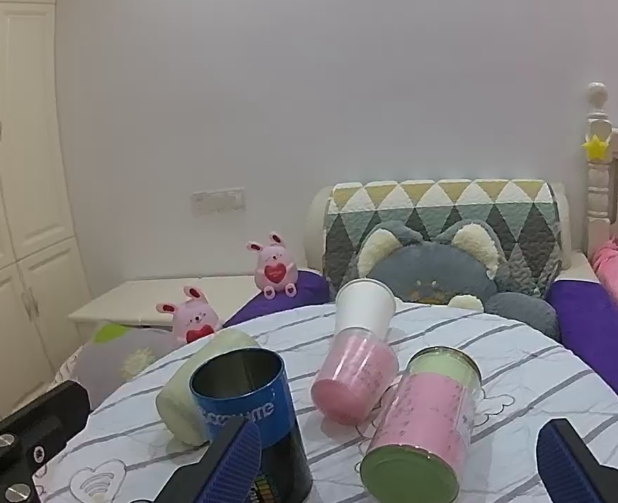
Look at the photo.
Tell me the distance from the viewpoint to the point at column 219, row 215. Don't use digits. five feet
How far does the point at column 288, row 233 lie from the point of view of this shot? Don't use digits. five feet
What depth does the camera see the point at column 74, row 275 at? Don't use digits. six feet
the camera and the point at column 440, row 12 more than 6 feet apart? Reply YES or NO. NO
From the camera's point of view, is the point at column 420, row 220 or the point at column 616, row 411 farther away? the point at column 420, row 220
Depth estimate for the point at column 214, row 291, please. Don't use digits. five feet
